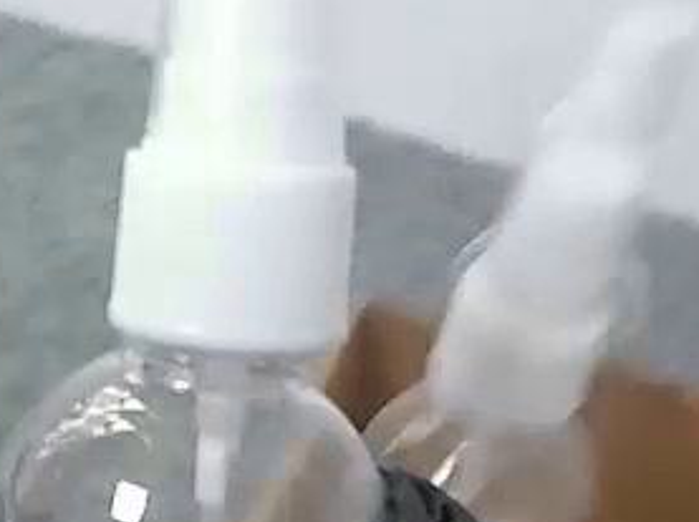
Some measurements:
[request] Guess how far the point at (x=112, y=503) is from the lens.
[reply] 4.3 in
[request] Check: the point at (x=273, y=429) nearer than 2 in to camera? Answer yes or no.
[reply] No
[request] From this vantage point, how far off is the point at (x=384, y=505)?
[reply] 4.8 in
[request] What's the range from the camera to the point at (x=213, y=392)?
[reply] 4.2 in
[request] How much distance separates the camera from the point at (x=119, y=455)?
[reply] 4.3 in
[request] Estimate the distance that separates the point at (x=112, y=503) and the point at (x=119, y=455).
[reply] 0.2 in
